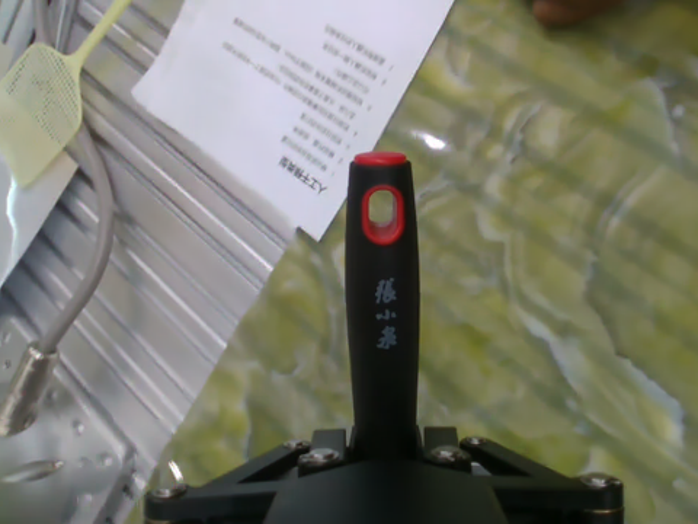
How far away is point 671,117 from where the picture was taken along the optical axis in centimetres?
37.6

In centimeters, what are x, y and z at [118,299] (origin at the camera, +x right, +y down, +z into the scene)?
(-20.9, 3.4, 61.9)

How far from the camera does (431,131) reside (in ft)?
1.501

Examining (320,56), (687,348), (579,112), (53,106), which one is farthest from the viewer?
(53,106)

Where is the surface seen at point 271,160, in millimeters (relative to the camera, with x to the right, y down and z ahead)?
(-62, -81, 530)

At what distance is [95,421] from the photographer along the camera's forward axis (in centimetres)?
62.6

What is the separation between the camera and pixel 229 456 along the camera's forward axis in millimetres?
547

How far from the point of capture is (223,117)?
55.6 centimetres

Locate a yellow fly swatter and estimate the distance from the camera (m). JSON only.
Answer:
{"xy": [53, 88], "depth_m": 0.651}

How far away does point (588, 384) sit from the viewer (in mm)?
398

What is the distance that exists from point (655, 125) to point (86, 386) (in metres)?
0.537

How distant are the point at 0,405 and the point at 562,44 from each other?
0.577 m

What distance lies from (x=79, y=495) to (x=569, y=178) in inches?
19.99

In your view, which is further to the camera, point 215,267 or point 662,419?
point 215,267

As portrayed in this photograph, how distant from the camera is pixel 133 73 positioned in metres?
0.613

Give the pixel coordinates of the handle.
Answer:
(381, 304)

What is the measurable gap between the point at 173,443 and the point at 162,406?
0.033 metres

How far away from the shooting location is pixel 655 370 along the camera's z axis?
1.241 feet

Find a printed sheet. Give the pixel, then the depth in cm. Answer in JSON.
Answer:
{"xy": [291, 88], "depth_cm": 52.1}

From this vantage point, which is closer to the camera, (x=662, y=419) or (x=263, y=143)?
(x=662, y=419)
